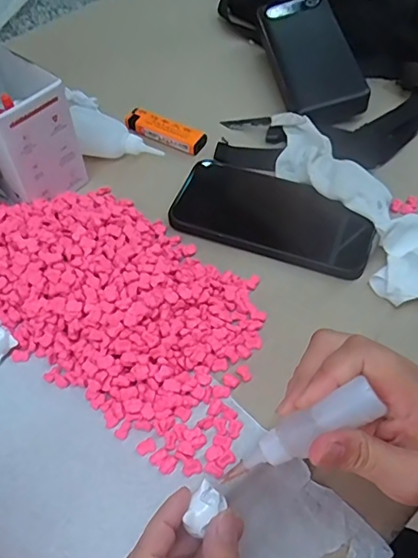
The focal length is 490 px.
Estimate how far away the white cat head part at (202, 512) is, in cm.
26.0
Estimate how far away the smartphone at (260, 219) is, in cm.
40.8
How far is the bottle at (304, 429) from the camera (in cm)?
24.3
